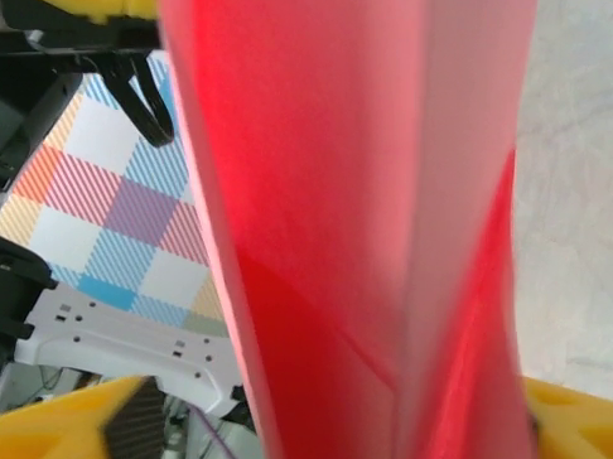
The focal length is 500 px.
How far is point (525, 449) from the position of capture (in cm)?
7.1

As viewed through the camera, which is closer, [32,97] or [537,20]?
[32,97]

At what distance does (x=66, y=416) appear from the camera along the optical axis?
75 millimetres

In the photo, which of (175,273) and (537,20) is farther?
(175,273)

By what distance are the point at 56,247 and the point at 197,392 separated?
0.410 meters

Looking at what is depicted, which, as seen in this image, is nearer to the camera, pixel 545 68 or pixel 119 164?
pixel 545 68

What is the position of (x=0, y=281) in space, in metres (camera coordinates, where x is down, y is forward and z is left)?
(0.043, 0.406, 0.250)

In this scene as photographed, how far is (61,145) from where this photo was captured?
2.216ft

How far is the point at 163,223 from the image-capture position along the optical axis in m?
0.749

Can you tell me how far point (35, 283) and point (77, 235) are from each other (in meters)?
0.330

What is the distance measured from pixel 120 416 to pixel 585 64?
1.562ft

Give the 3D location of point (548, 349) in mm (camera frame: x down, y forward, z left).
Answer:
(86, 355, -173)

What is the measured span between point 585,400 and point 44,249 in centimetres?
78.6

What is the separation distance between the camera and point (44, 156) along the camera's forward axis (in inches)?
26.68

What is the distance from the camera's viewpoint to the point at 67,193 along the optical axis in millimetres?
706

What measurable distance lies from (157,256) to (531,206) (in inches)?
21.73

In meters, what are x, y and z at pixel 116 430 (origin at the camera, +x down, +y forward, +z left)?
(0.030, 0.075, 0.028)

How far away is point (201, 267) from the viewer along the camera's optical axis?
0.792 m

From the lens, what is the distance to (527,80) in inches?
19.63

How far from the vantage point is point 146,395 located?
0.086 meters

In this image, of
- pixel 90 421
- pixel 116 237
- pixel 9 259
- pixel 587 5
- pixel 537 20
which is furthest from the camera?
pixel 116 237

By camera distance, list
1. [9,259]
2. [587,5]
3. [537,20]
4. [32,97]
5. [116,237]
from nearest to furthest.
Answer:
[32,97]
[9,259]
[587,5]
[537,20]
[116,237]

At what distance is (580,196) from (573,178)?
0.021 metres
